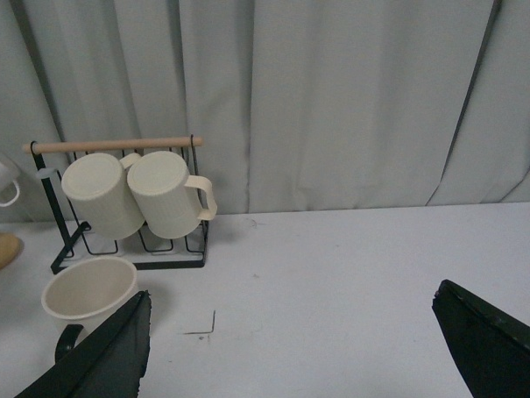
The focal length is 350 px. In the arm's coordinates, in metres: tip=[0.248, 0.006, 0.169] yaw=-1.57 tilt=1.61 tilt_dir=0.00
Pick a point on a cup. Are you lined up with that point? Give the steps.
Cup: pixel (88, 287)
Where the gripper would land, going straight down: below the image
Gap right in the image: about -0.201 m
Gap up in the image: about 0.240 m
Image right, in the arm's axes = (cos(yaw), sin(yaw)) = (cos(-1.57), sin(-1.57)) = (0.001, -1.000)
Image up, in the arm's axes = (-sin(yaw), cos(yaw)) = (1.000, 0.001)
Move = gap right * image right + gap up * image up = -0.201 * (0.001, -1.000) + 0.240 * (1.000, 0.001) = (0.240, 0.201) m
Target = tip + move = (0.248, 0.006) + (0.240, 0.201) = (0.488, 0.207) m
Distance to move = sqrt(0.240^2 + 0.201^2) = 0.313 m
Lined up (within 0.02 m)? 0.313 >= 0.02, so no
